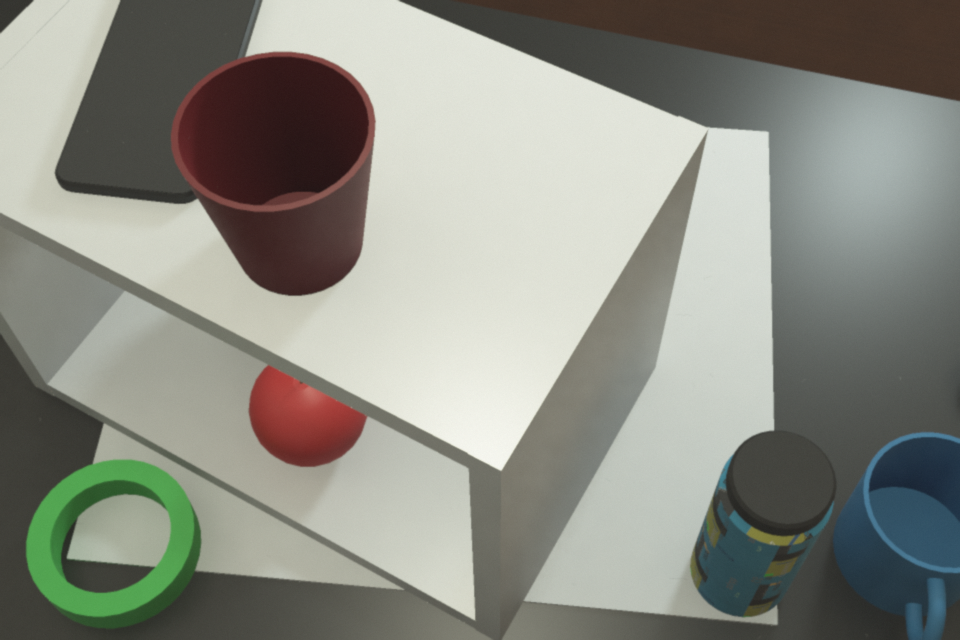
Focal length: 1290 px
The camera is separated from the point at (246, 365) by 0.888 m.
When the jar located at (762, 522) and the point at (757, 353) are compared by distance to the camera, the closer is the jar located at (762, 522).
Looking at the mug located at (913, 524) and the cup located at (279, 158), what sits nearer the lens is the cup.
